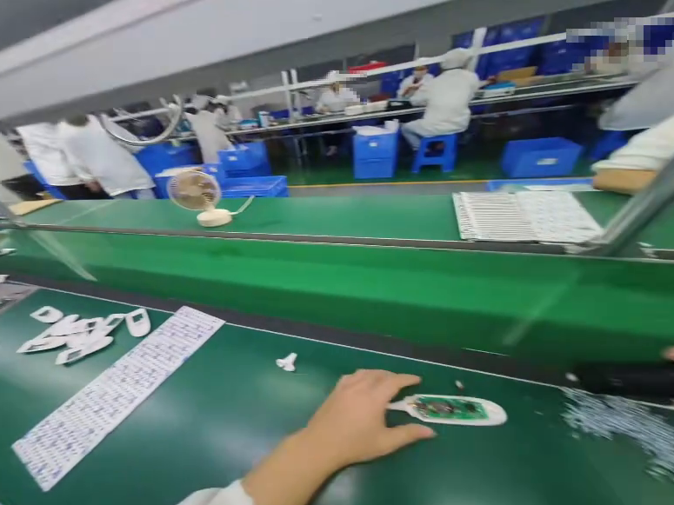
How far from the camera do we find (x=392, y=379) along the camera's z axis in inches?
12.82

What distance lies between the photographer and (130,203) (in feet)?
5.022

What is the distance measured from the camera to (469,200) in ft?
2.884

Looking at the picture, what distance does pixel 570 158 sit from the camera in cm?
297.0

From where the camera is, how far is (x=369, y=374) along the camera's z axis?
0.334 meters

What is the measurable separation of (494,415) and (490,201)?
72.2 centimetres

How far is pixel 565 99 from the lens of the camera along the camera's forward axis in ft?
10.204

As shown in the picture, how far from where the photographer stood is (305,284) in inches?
24.88

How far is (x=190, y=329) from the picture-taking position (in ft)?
1.496

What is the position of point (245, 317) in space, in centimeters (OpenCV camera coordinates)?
(-21.4, 19.9, 58.7)

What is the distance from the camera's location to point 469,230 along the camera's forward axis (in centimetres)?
71.5

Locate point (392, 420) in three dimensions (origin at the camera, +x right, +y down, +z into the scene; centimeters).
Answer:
(6.1, 25.1, 30.7)

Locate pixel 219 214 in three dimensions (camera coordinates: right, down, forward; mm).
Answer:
(-402, -172, 874)
